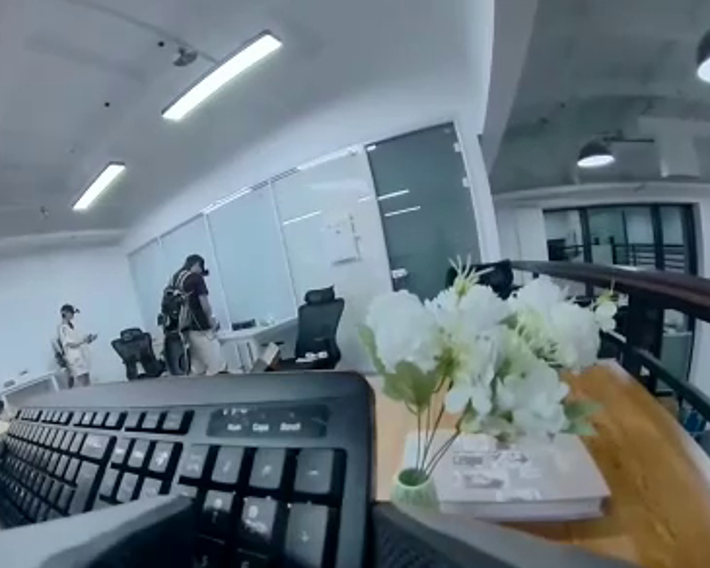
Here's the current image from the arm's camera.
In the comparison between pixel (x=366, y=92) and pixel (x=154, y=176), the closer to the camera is pixel (x=366, y=92).
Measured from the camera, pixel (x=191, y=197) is 3.75 meters away.
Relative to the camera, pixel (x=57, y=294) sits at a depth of 3.01 meters.
